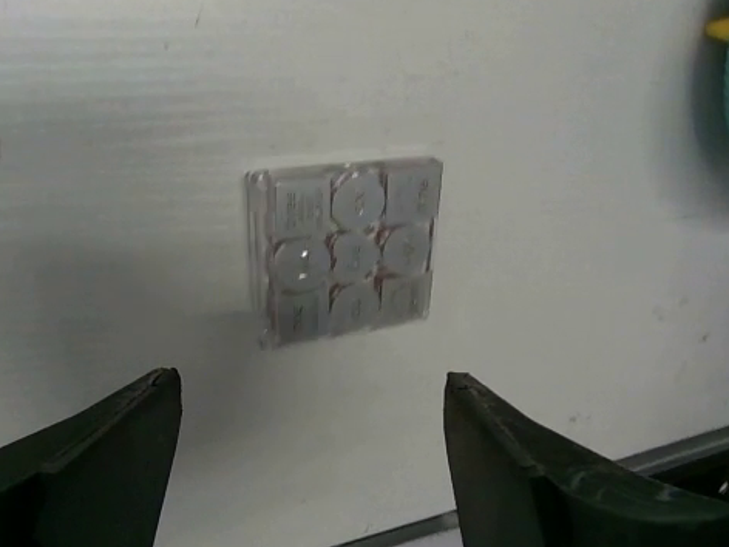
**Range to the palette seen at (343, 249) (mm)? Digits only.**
220

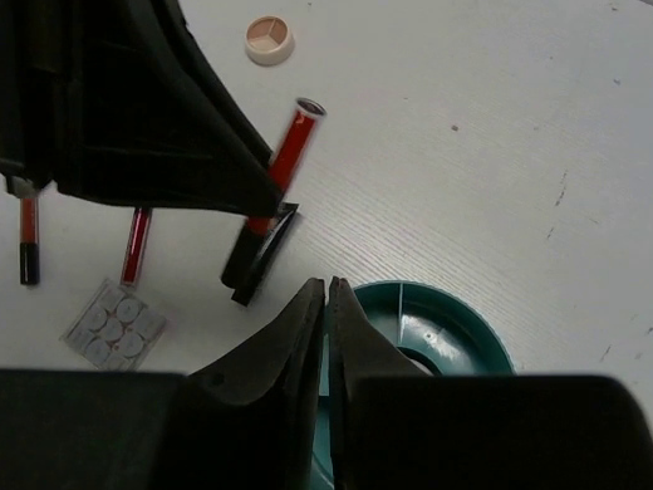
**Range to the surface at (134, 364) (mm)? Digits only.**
417

